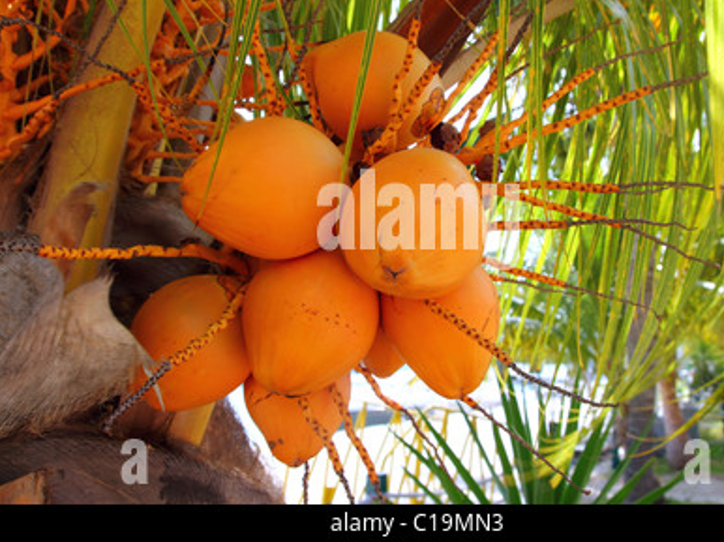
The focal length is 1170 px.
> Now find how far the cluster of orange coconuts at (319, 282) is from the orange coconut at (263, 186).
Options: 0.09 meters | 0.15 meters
0.15 meters
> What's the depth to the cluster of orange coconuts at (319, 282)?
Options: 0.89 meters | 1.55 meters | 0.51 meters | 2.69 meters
1.55 meters
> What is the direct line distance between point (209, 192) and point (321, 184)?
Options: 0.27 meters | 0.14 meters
0.14 meters
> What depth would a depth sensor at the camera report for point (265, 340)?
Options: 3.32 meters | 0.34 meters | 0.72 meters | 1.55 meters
1.55 meters
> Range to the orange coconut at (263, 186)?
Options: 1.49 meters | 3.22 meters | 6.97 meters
1.49 meters
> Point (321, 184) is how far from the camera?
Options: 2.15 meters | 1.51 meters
1.51 meters
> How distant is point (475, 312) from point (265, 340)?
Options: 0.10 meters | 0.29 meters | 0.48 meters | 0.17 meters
0.29 meters
